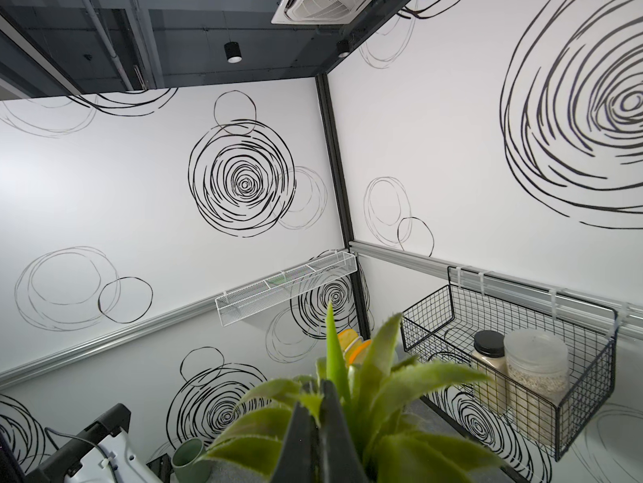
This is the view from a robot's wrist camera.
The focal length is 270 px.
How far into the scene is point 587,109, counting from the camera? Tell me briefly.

The depth is 0.358 meters.

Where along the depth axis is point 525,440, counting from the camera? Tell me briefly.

It's 0.588 meters away.

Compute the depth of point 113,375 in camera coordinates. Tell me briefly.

Point 113,375 sits about 0.711 meters away.

